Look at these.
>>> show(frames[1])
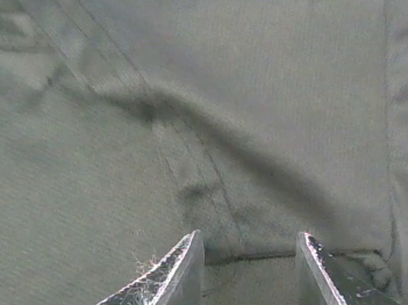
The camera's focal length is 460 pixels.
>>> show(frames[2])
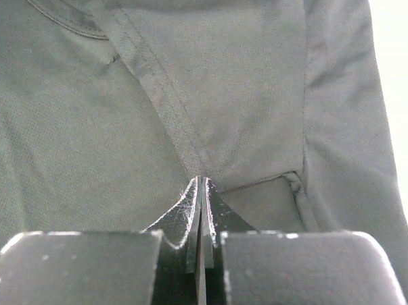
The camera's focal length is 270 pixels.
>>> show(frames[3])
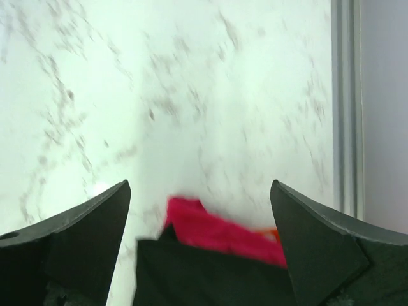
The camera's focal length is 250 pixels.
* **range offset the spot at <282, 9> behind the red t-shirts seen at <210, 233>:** 8.9 centimeters.
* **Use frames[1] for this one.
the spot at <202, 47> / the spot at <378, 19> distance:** 7.6 centimeters.
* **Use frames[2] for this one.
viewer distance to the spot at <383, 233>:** 19.5 centimeters.
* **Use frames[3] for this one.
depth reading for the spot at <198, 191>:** 36.4 centimeters.
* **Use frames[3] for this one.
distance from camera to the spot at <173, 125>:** 37.5 centimeters.
